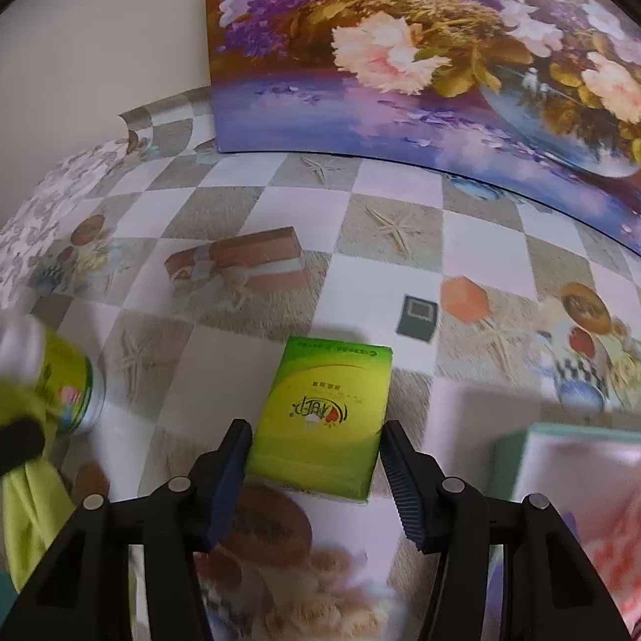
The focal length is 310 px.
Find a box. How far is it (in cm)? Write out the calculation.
Location: (319, 427)
Edges: (266, 402), (381, 425)
Span in the image = √((381 − 266)² + (425 − 402)²) = 117 px
Physical span ≈ 4.5 cm
Depth = focal length × physical span ÷ span in the image = 310 × 4.5 ÷ 117 = 11.9 cm
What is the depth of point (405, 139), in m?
0.198
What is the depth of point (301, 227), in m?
0.193
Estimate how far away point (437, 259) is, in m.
0.173
